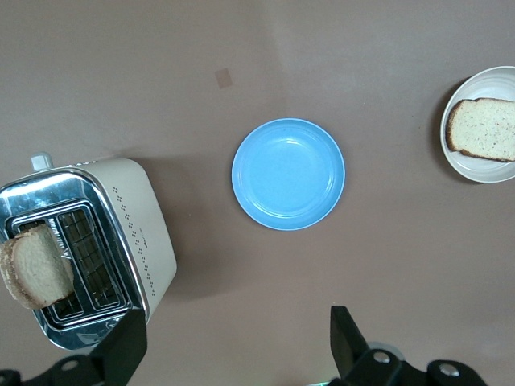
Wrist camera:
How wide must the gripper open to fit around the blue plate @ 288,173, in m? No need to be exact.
0.20 meters wide.
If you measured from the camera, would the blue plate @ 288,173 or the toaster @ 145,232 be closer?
It's the toaster.
